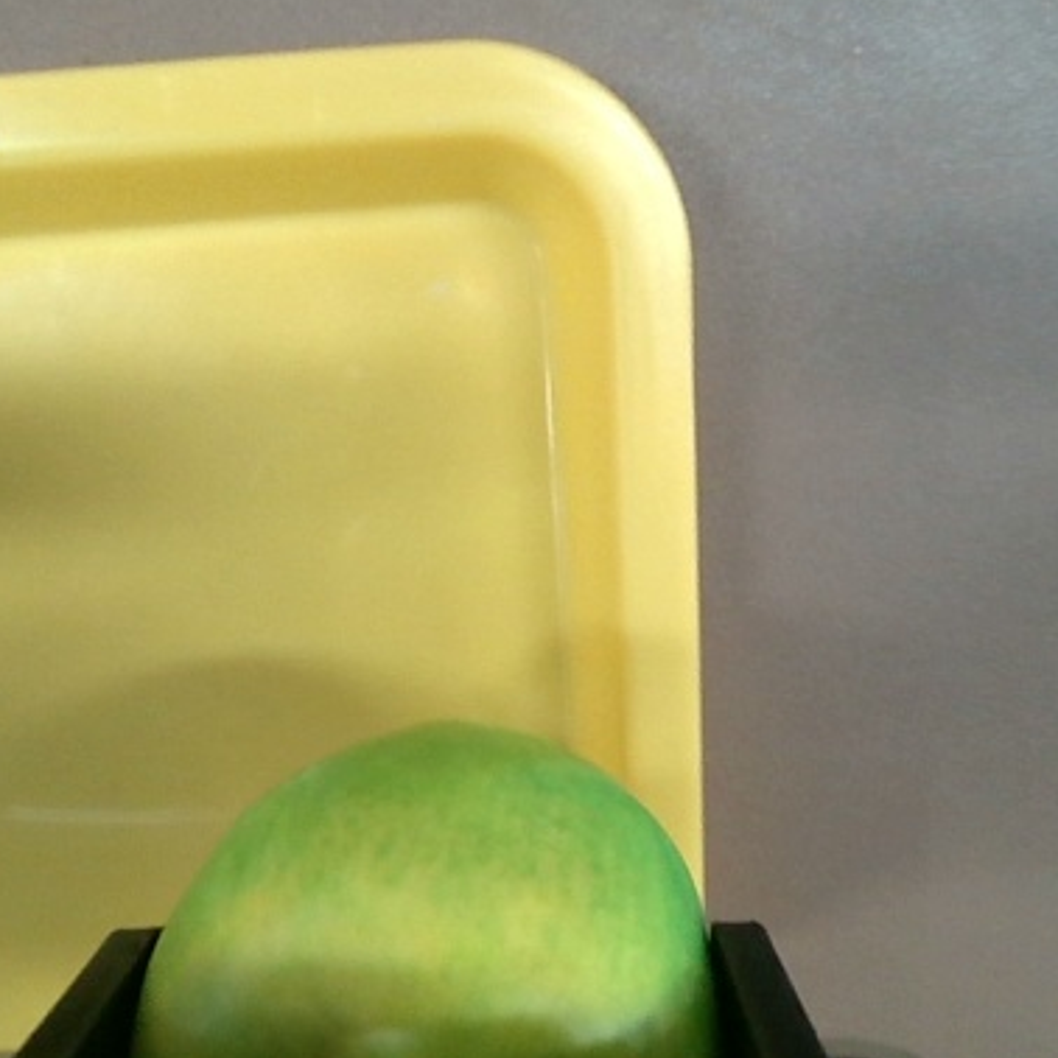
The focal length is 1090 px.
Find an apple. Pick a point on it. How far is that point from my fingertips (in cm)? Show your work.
Where the fingertips would meet: at (439, 958), depth ≈ 16.4 cm
Apple: at (426, 1009), depth ≈ 12.2 cm
Forward = object depth − fingertip depth = 12.2 − 16.4 = -4.2 cm
Right of the fingertips ≈ 0.1 cm
Down from the fingertips ≈ -0.9 cm
Distance = √(forward² + right² + down²) = √((-4.2)² + 0.1² + (-0.9)²) = 4.3 cm
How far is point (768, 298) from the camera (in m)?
0.213
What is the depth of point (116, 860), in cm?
24.3
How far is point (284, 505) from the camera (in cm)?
22.0
